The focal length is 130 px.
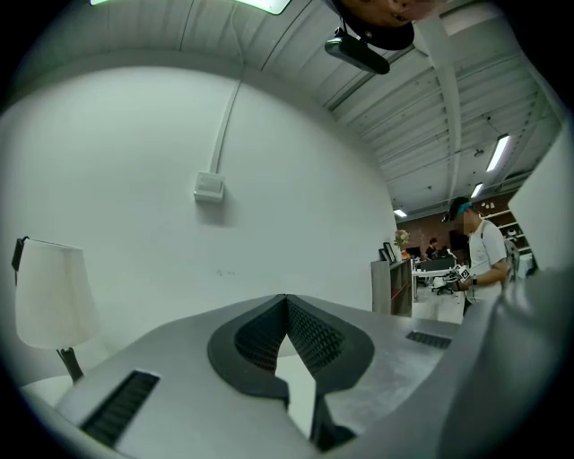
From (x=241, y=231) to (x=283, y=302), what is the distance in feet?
1.22

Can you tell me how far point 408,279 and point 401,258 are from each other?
26.6cm

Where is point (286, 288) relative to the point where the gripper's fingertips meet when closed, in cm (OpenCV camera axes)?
(-0.7, 16.9, 37.2)

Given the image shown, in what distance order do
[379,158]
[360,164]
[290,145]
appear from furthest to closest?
[379,158], [360,164], [290,145]

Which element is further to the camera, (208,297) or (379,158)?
(379,158)

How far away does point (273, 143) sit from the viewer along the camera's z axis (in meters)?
0.59

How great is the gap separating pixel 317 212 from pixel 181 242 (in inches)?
22.55

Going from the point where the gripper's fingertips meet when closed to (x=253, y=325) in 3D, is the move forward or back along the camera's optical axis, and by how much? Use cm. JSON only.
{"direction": "back", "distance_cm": 4.1}

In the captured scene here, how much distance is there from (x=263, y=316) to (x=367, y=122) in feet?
6.82

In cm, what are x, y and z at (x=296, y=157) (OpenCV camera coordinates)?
(5.3, -37.4, 65.5)

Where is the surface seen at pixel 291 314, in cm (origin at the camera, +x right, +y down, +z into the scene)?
(0.4, 6.7, 9.6)

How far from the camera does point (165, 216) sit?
31.8cm

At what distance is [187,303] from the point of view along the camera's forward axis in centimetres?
30.5

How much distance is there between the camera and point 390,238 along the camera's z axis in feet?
3.93

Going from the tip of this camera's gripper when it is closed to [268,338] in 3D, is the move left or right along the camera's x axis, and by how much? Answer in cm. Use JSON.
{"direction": "left", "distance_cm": 2.0}

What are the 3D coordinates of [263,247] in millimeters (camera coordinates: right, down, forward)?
(-81, 66, 467)

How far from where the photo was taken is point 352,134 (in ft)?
4.16

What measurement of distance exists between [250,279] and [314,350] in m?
0.39

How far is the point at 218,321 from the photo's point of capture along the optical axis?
0.07 meters

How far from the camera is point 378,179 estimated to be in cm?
135.5

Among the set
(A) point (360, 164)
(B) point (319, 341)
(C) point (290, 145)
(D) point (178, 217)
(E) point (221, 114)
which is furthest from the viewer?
(A) point (360, 164)

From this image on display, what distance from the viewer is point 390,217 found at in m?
1.33

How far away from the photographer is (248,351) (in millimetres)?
61

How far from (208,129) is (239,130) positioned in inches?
5.39

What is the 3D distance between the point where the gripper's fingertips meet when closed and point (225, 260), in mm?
345

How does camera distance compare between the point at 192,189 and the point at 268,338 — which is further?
the point at 192,189
